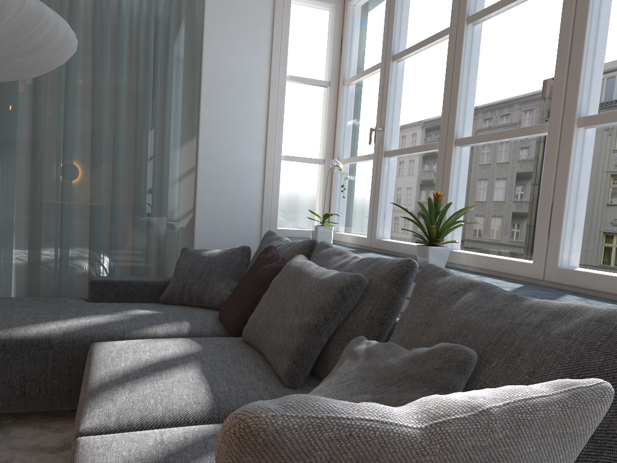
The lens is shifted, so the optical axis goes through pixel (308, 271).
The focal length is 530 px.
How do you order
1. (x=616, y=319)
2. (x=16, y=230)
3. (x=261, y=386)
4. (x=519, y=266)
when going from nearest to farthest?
(x=616, y=319), (x=261, y=386), (x=519, y=266), (x=16, y=230)

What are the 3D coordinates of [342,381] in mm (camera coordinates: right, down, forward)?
(83, 269, 1298)

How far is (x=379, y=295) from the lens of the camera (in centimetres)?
175

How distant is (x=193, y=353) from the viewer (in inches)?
80.5

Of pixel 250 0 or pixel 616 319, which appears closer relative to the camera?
pixel 616 319

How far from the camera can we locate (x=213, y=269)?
3.02m

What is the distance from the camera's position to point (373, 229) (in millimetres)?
3149

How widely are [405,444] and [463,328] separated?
0.77 meters

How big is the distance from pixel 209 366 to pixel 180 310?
1.03m

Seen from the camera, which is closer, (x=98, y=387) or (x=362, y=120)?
(x=98, y=387)

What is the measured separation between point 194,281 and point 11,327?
97cm

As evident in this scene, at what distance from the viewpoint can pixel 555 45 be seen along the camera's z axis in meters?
23.0

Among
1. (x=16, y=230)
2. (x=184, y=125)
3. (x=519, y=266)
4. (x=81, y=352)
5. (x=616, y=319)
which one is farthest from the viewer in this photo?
(x=184, y=125)

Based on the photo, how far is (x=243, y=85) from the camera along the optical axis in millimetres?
3491

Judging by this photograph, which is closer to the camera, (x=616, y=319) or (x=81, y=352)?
(x=616, y=319)

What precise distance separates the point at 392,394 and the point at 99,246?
8.69 feet

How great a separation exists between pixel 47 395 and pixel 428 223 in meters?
1.75

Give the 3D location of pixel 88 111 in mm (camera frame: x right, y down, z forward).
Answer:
(-1323, -963, 3202)

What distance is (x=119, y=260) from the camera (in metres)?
3.37

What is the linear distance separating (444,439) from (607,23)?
34501mm

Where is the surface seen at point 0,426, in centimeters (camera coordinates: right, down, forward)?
(-132, 66, 228)

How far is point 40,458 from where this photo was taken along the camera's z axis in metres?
2.03

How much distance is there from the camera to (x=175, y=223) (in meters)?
3.46
